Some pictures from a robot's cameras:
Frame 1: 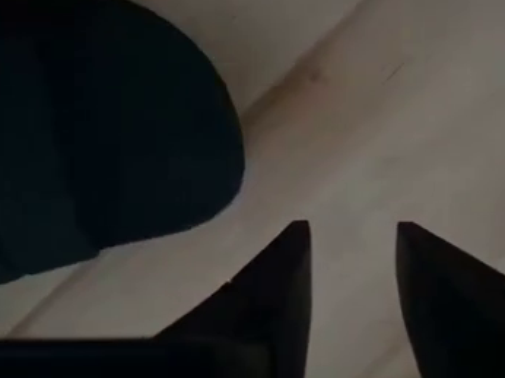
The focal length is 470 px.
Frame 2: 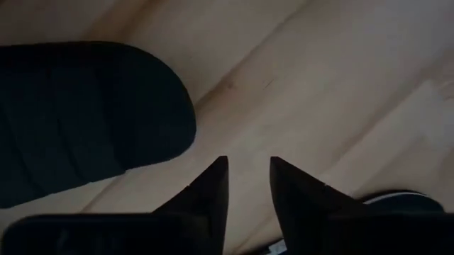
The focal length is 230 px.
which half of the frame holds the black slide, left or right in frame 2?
left
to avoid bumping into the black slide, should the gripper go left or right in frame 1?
right
